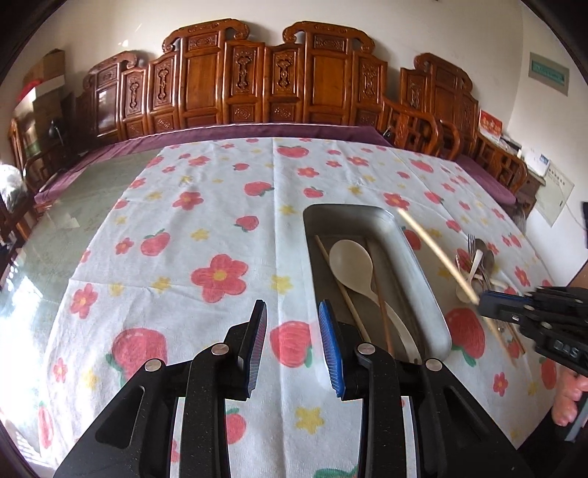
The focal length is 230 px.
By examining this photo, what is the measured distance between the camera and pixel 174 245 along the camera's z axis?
0.285 metres

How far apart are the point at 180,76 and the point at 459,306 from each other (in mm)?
1504

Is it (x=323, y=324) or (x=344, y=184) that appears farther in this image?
(x=344, y=184)

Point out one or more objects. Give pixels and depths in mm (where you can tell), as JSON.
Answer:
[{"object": "cream spoon", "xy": [351, 261], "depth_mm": 255}, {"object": "glass tabletop", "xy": [74, 206]}, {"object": "metal tray", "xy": [401, 259], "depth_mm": 252}]

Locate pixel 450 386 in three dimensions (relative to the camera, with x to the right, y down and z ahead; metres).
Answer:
(0.053, 0.046, 0.052)

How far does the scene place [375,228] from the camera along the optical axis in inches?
11.74

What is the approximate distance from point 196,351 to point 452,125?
110.0cm

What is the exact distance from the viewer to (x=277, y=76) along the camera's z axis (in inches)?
37.36

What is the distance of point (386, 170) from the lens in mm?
493

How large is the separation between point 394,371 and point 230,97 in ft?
4.347

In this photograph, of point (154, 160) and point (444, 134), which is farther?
point (444, 134)

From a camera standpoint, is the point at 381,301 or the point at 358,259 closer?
the point at 381,301

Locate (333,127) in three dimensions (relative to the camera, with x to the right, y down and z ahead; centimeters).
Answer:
(21.0, -64.3, 104.9)

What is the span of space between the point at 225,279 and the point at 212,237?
0.078 meters

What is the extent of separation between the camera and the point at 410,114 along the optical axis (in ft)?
2.586

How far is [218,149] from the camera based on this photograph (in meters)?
0.522

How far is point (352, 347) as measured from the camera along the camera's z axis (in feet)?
0.274

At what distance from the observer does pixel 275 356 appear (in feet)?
0.648
